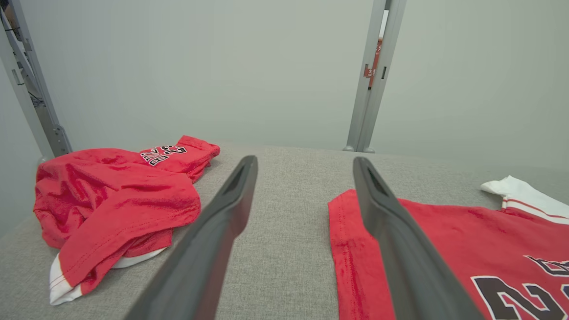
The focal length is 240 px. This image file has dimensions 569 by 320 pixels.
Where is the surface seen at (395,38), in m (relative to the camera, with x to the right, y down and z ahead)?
(0.297, -0.327, 0.609)

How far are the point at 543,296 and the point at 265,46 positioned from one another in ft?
2.27

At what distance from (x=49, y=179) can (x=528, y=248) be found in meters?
0.57

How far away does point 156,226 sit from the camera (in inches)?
9.49

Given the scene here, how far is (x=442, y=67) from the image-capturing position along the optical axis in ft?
2.08

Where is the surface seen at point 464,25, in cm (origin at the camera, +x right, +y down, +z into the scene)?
(47.3, -35.5, 57.8)

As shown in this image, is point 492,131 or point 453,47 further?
point 492,131

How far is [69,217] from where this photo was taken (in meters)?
0.25

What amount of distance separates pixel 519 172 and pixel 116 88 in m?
1.05

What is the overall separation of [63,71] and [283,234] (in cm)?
87.5

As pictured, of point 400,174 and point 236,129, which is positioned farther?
point 236,129

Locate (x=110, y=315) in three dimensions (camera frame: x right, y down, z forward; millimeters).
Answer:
(-143, 128, 198)

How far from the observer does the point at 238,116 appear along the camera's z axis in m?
0.75

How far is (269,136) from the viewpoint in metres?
0.78

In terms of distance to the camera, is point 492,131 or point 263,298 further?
point 492,131

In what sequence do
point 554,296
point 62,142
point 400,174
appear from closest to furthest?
point 554,296
point 400,174
point 62,142

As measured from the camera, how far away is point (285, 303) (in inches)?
8.26

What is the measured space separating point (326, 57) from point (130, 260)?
622 millimetres

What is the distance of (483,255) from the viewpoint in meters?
0.24

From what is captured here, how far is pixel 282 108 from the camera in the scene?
2.391ft

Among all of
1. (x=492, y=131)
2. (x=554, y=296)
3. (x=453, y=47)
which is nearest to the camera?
(x=554, y=296)

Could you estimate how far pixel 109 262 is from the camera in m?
0.21

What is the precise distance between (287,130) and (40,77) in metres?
0.79
